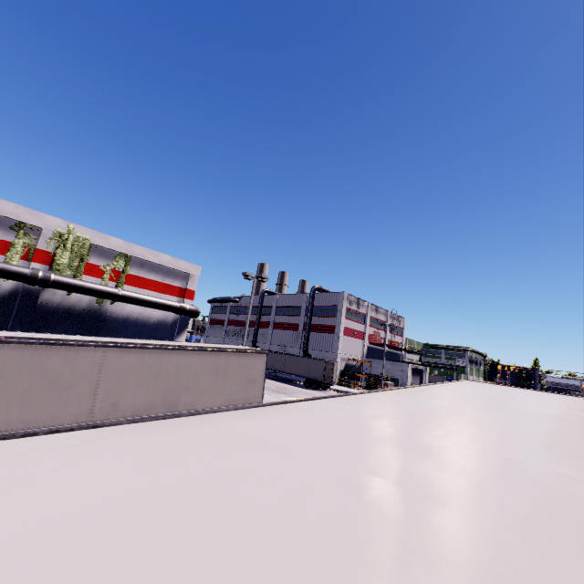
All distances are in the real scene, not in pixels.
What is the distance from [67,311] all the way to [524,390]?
1029 inches

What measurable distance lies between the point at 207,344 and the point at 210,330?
6093 centimetres

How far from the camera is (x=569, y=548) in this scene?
1271 mm

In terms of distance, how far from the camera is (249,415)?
9.30 ft

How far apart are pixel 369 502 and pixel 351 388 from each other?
45.2 metres

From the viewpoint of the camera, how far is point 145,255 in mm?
24875

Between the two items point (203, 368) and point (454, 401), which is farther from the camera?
point (203, 368)

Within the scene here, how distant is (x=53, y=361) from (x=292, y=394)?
24317mm

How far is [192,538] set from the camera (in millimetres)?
1104

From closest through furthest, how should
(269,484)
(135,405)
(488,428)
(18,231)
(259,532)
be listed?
1. (259,532)
2. (269,484)
3. (488,428)
4. (135,405)
5. (18,231)

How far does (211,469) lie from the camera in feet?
5.47

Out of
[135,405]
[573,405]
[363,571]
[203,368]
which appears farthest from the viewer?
[203,368]

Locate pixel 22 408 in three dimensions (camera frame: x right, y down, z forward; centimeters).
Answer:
(-801, 346, 867)

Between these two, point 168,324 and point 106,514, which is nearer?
point 106,514

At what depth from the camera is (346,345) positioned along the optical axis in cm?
4834

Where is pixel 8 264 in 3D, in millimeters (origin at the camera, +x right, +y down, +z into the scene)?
(-17557, -1725, 18094)

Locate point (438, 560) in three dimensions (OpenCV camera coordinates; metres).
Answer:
(0.56, 1.03, 1.12)

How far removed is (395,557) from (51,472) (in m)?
1.65

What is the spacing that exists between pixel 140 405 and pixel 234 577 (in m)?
12.0

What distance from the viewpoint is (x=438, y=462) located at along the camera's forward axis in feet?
6.96

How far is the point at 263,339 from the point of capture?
59.2 meters

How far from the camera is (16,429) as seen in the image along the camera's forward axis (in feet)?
28.1

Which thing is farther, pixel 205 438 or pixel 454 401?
pixel 454 401
